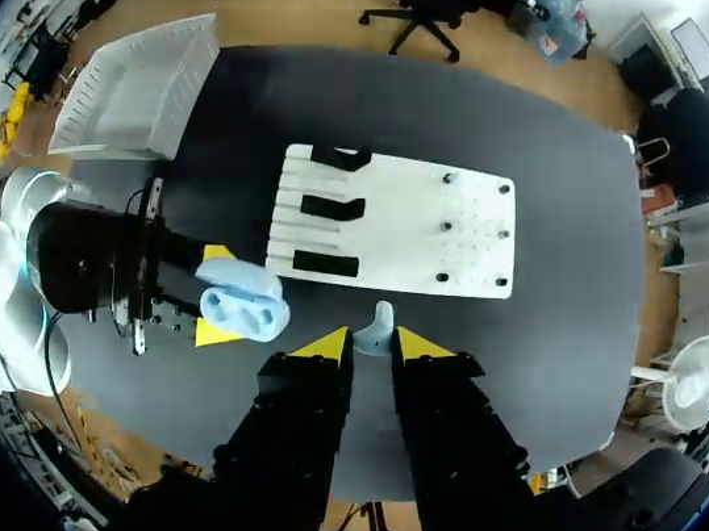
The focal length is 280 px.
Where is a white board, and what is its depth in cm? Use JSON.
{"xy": [404, 246], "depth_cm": 31.4}
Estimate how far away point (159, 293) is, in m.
0.141
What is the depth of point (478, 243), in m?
0.325
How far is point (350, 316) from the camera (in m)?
0.300
